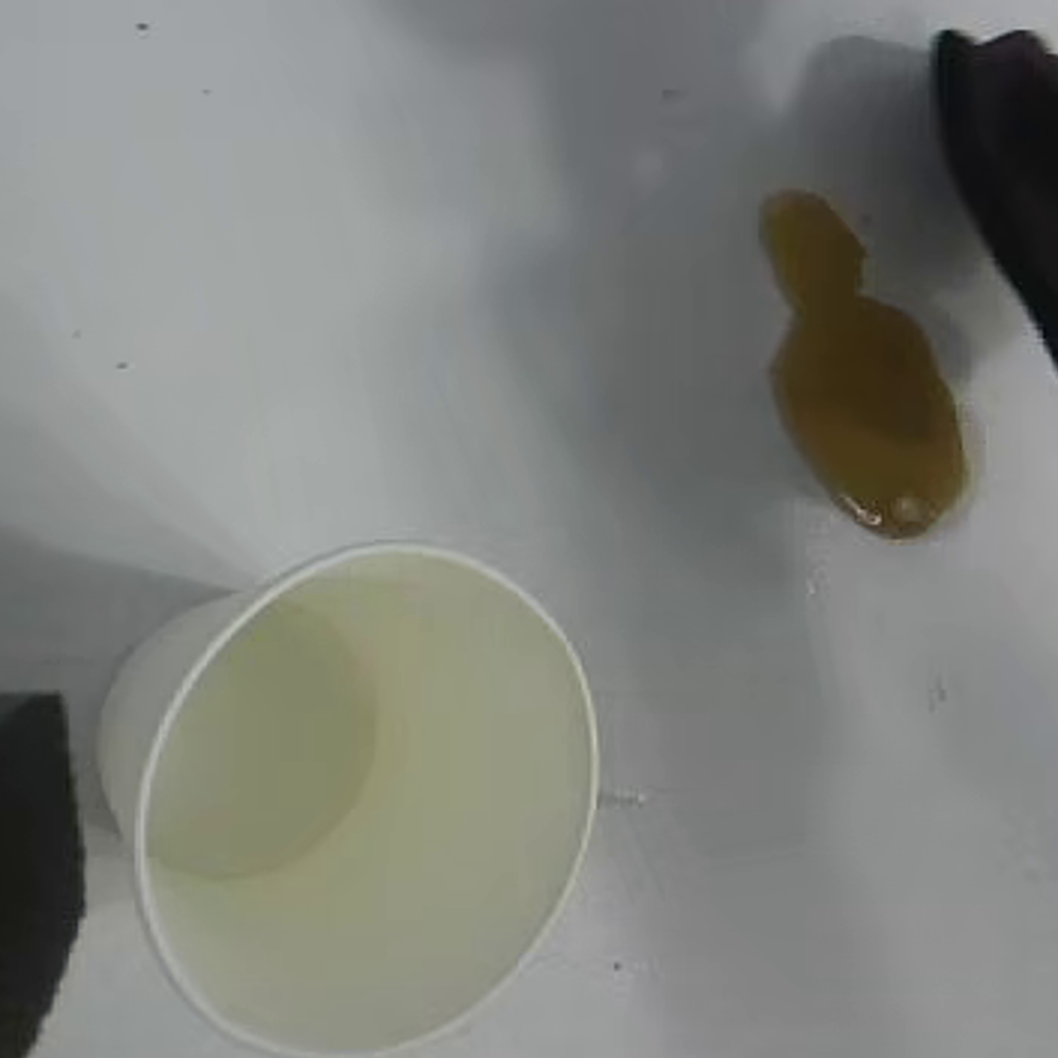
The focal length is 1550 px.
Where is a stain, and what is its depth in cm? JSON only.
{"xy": [864, 397], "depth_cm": 37.0}
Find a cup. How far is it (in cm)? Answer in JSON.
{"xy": [352, 831], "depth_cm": 29.8}
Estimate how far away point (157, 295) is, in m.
0.291
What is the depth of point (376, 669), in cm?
30.5
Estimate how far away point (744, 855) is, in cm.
34.8
